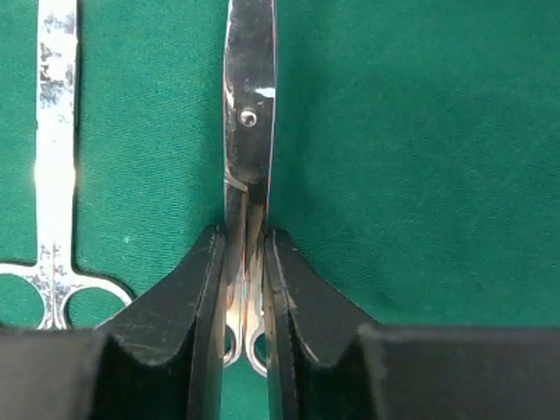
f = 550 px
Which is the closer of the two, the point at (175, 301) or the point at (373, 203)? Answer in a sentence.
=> Between the point at (373, 203) and the point at (175, 301), the nearer to the camera turns out to be the point at (175, 301).
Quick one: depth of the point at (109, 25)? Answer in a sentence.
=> The point at (109, 25) is at a depth of 13.1 cm.
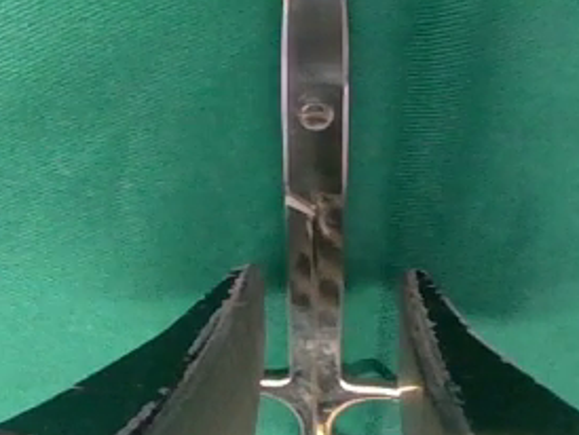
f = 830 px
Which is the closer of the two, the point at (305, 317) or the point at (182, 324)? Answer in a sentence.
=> Between the point at (182, 324) and the point at (305, 317), the nearer to the camera turns out to be the point at (182, 324).
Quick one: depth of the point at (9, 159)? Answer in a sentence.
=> The point at (9, 159) is at a depth of 14.1 cm.
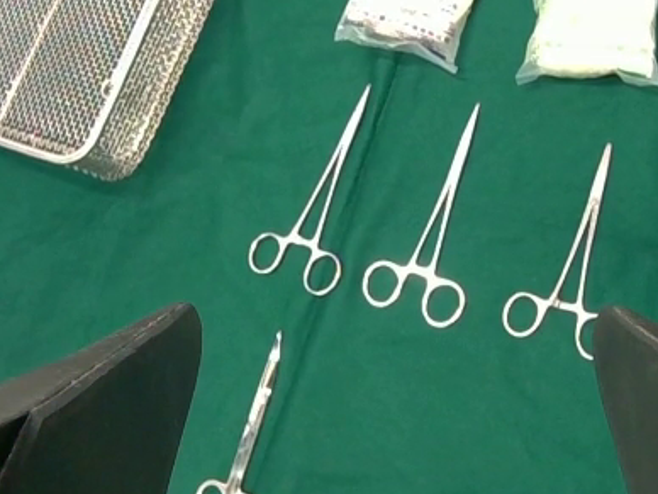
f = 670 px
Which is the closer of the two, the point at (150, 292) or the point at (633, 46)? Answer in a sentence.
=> Between the point at (633, 46) and the point at (150, 292), the nearer to the camera turns out to be the point at (633, 46).
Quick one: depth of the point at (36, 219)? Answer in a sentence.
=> The point at (36, 219) is at a depth of 58.5 cm.
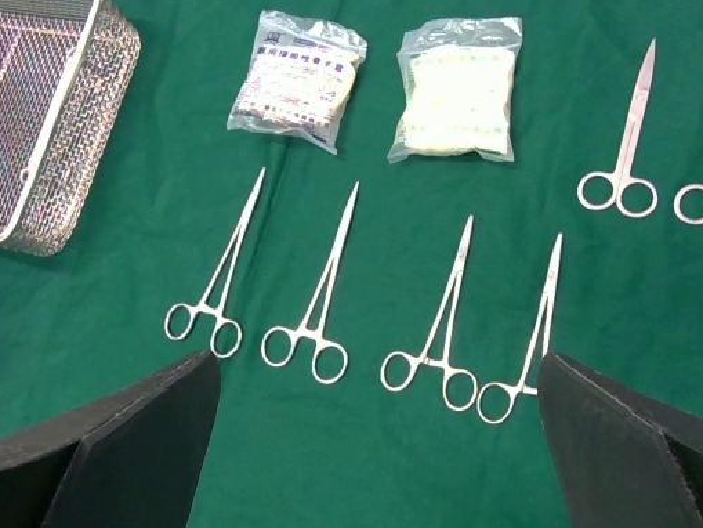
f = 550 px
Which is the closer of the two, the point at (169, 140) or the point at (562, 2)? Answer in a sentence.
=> Between the point at (562, 2) and the point at (169, 140), the nearer to the camera turns out to be the point at (562, 2).
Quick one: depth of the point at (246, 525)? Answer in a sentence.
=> The point at (246, 525) is at a depth of 39.7 cm.
